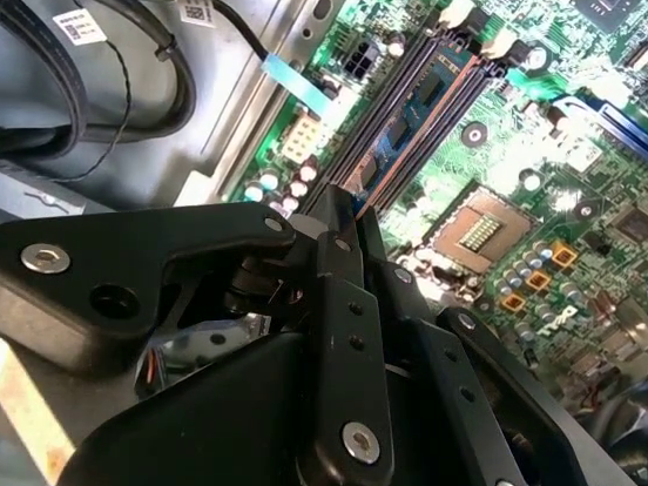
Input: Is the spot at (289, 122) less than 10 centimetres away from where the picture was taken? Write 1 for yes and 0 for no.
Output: 0
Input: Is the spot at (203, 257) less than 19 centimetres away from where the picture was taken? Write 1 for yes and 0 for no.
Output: 1
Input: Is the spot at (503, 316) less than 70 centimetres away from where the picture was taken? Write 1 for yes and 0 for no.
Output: 1
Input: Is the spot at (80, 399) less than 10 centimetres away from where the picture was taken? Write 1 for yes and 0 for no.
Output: 1
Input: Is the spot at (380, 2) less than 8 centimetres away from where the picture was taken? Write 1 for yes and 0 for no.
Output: 0
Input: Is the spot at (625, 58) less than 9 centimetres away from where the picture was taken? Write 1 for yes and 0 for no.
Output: 0
